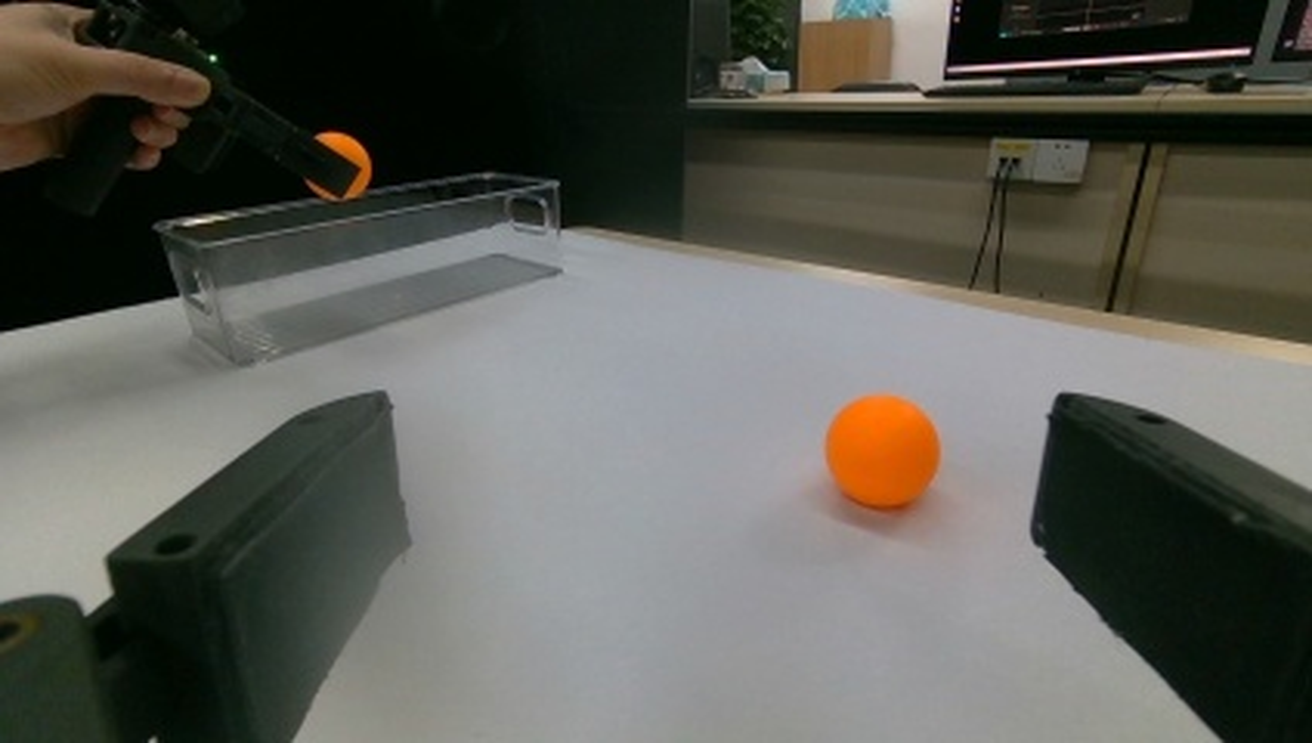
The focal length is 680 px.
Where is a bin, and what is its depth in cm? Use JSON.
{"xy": [363, 258], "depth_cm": 41.8}
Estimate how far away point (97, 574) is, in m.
0.225
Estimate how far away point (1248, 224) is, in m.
1.185
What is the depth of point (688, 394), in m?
0.335
